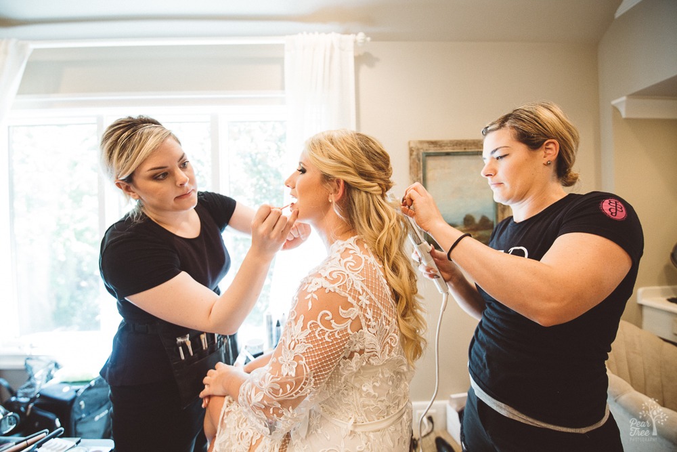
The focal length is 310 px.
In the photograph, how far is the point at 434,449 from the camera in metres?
1.93

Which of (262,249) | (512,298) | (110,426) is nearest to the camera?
(512,298)

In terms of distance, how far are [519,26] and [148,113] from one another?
249cm

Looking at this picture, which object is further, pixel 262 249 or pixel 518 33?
pixel 518 33

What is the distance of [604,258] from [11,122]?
3322 millimetres

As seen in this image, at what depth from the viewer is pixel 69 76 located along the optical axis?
2.03 m

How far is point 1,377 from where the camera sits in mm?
2137

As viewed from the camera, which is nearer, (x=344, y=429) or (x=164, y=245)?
(x=344, y=429)

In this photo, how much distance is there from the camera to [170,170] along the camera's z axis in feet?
3.63

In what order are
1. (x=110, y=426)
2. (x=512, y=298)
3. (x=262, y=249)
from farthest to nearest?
(x=110, y=426), (x=262, y=249), (x=512, y=298)

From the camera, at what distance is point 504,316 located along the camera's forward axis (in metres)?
0.98

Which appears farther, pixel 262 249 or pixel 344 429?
pixel 262 249

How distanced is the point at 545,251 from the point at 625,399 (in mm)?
1049

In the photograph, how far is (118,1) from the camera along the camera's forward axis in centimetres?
181

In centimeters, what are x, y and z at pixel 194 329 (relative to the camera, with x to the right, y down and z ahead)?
(-49, 35, 105)

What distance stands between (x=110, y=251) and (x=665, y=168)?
3.07m

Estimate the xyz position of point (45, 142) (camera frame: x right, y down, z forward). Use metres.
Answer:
(-2.13, -0.60, 2.26)

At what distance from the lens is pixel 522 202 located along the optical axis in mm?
1034

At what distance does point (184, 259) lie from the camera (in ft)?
3.69

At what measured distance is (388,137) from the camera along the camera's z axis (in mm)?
2047

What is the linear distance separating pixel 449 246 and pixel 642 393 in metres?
1.77

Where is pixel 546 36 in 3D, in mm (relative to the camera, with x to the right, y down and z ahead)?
(1362, -1244, 2041)

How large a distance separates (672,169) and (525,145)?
190 centimetres
